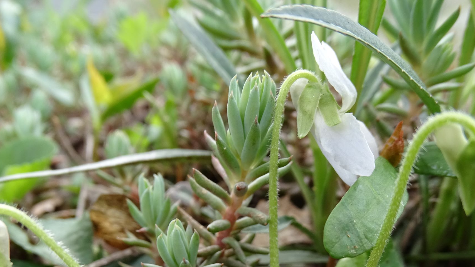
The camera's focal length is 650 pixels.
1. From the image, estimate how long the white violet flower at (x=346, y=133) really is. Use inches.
about 0.7 in
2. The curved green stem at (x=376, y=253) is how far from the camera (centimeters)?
about 6.9 cm
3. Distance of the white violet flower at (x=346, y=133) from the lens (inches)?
about 2.9 in
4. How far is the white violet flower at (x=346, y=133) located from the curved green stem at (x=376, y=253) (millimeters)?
about 14 mm
